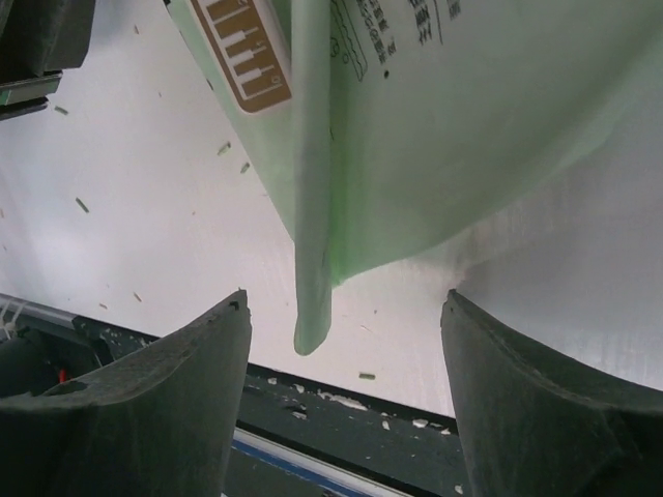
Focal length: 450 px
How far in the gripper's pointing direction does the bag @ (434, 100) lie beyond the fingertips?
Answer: 1.5 centimetres
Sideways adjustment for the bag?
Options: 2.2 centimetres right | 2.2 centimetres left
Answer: 2.2 centimetres right
